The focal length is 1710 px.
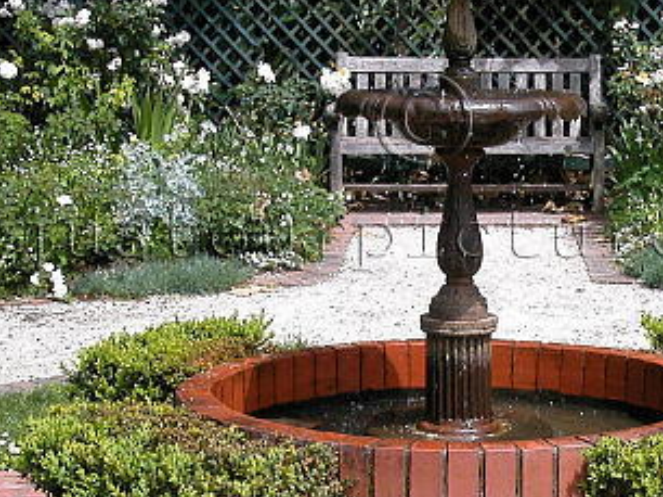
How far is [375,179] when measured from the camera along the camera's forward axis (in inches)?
480

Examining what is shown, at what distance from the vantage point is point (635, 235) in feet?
32.2

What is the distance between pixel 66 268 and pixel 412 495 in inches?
196

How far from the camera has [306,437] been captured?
461 cm

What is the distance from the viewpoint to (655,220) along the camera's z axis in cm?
973

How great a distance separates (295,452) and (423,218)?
22.9 ft

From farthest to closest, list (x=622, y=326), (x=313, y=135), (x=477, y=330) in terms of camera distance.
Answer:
(x=313, y=135) > (x=622, y=326) > (x=477, y=330)

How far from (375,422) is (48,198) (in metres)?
4.02

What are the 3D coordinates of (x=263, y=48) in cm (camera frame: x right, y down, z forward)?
(-48, -142, 1225)

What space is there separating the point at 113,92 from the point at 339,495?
680 cm

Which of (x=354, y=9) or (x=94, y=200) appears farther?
(x=354, y=9)

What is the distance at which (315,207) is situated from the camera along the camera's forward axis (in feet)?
33.4

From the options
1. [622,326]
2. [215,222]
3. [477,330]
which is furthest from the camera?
[215,222]

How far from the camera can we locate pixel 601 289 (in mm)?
8992

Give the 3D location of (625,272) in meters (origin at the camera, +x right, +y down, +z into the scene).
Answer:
(1.63, 0.13, 9.41)

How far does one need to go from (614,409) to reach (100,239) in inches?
166

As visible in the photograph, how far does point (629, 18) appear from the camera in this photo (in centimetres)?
1202

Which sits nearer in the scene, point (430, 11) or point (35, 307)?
point (35, 307)

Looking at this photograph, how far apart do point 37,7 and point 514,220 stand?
11.7 ft

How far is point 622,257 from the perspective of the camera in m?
9.70

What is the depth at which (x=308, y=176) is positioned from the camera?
35.4 ft

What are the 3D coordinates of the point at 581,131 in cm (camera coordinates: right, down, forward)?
(173, -81, 1174)

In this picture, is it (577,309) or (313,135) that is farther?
(313,135)
